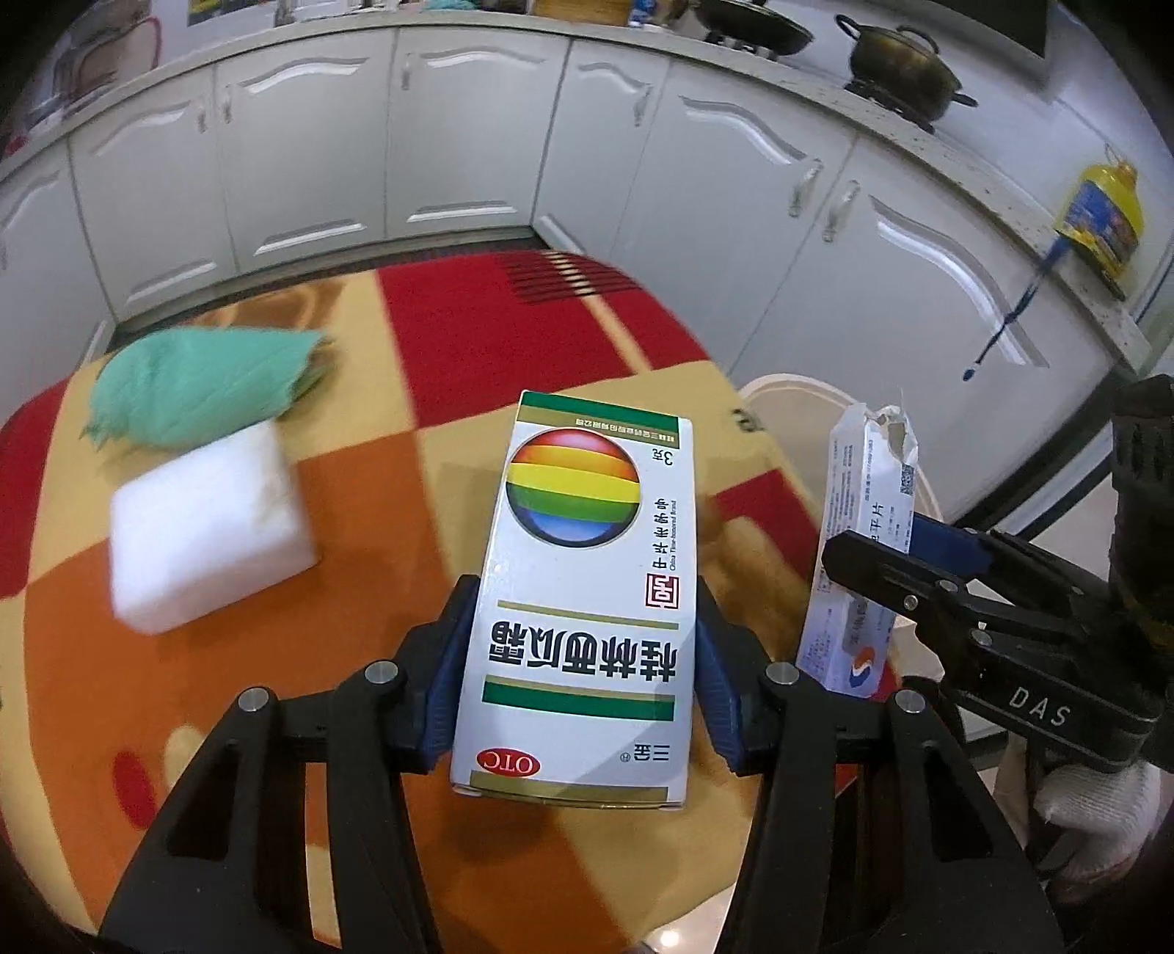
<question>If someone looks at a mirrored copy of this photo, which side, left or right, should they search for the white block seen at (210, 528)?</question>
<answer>right</answer>
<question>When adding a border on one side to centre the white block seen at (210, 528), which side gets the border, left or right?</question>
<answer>left</answer>
